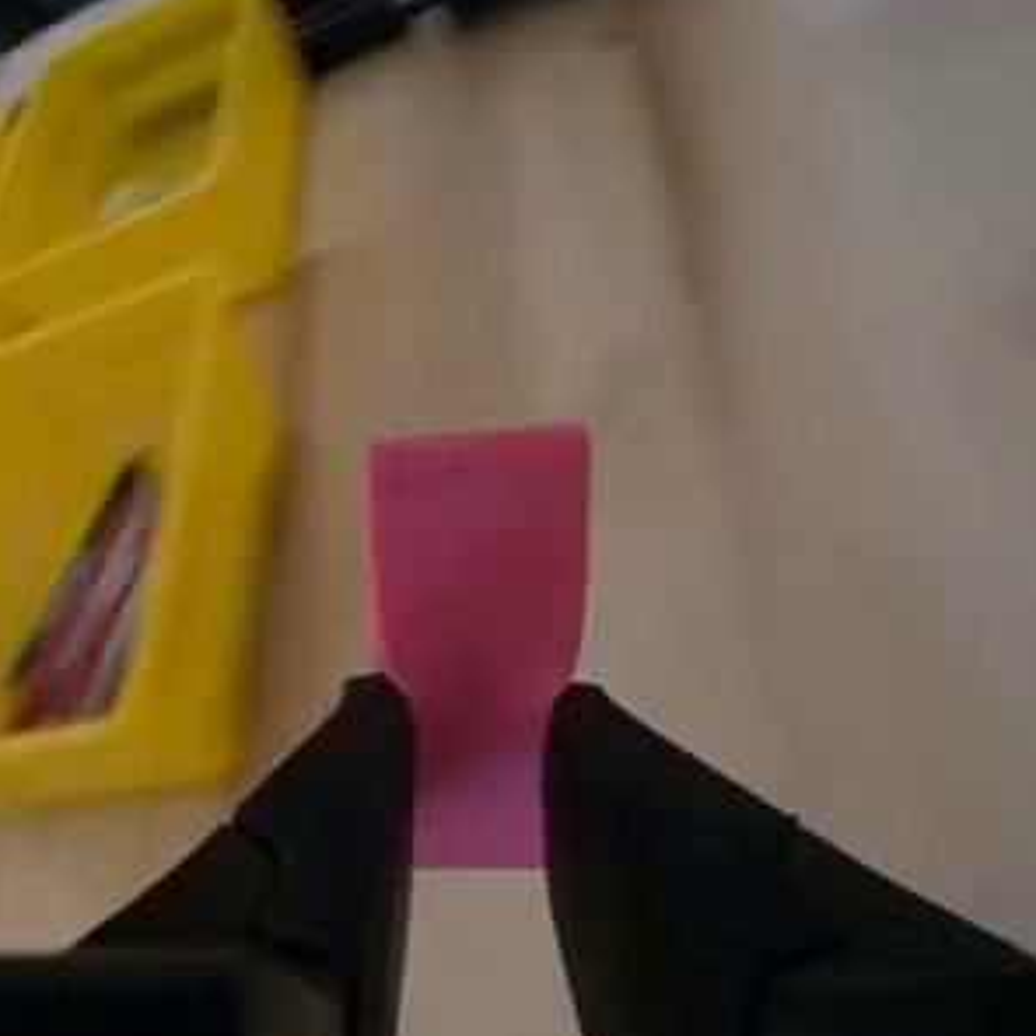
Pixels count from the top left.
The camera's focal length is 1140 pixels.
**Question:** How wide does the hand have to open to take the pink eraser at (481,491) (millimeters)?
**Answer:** 19 mm

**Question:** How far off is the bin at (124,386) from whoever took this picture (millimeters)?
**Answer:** 371 mm

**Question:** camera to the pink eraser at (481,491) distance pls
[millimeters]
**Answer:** 100 mm

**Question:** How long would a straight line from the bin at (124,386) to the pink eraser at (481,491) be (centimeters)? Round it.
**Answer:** 29 cm

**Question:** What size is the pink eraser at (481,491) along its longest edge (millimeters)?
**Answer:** 42 mm

